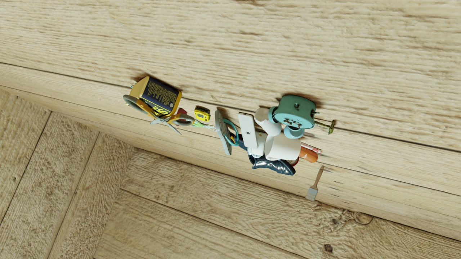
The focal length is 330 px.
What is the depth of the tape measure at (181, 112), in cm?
112.8
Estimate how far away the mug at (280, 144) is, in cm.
100.2
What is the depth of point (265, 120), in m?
0.838
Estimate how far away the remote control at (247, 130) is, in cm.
97.2
